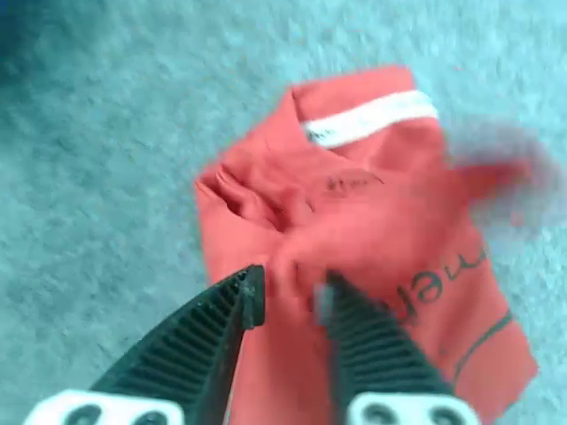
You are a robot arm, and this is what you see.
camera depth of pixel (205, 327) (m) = 0.100
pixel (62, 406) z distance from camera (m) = 0.069
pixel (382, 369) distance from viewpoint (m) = 0.087
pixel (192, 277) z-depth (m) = 0.175
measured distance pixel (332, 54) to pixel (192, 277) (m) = 0.114
